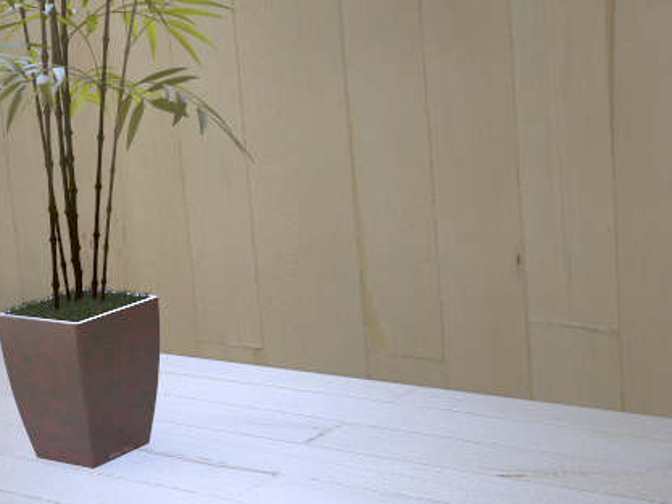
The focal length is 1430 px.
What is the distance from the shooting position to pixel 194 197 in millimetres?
3030

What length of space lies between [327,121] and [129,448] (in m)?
0.74

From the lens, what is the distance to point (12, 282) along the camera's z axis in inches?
135

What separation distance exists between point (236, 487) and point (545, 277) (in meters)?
0.68

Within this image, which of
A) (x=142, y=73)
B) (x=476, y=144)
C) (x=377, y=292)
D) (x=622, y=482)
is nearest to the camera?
(x=622, y=482)

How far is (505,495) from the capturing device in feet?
7.20

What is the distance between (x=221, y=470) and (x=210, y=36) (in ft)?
3.14

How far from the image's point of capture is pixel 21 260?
11.1 ft

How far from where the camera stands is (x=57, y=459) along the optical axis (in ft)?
8.24

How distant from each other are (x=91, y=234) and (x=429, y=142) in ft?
3.09

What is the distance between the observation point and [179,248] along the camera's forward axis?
3084 millimetres

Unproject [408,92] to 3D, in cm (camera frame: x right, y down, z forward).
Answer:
(14, -30, 266)

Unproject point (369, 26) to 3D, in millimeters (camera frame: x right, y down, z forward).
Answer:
(64, -427, 2681)

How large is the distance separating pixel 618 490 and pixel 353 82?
38.0 inches

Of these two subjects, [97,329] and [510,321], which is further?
[510,321]

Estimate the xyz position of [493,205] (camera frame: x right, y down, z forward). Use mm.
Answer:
(289, -86, 2606)

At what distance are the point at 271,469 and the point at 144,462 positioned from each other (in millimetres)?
237

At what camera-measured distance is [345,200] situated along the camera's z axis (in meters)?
2.80

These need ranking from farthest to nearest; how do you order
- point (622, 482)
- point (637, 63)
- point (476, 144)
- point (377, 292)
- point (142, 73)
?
point (142, 73) > point (377, 292) > point (476, 144) > point (637, 63) > point (622, 482)

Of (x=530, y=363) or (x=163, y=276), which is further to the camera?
(x=163, y=276)

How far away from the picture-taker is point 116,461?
8.18 feet

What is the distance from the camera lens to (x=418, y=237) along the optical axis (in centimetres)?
272
